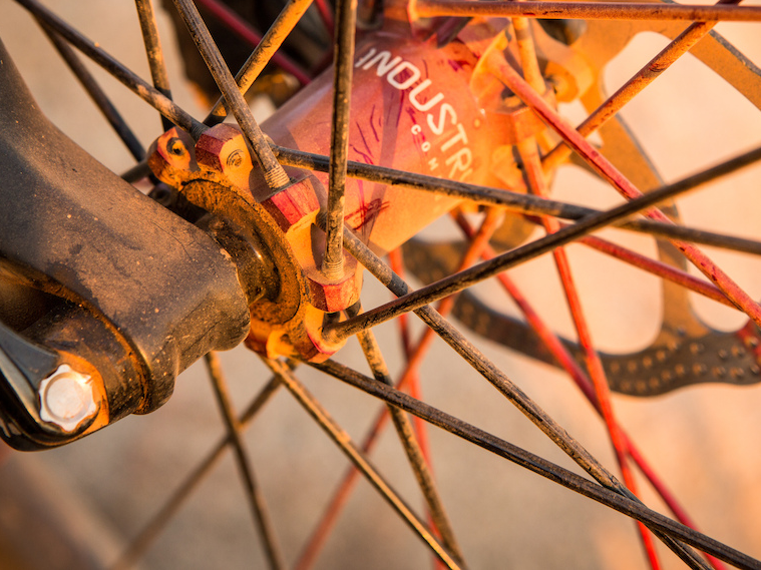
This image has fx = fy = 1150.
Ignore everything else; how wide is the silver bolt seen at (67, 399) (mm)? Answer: My estimate is 12 millimeters.
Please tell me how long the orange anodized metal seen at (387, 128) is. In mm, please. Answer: About 84 millimeters.
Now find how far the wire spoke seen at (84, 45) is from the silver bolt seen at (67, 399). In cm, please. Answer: That's roughly 8.8 centimeters.
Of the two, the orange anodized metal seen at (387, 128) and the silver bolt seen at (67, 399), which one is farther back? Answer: That's the orange anodized metal.
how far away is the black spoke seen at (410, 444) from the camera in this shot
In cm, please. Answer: 25.2 centimeters.
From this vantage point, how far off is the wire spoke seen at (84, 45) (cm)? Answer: It's roughly 25.4 centimeters from the lens.
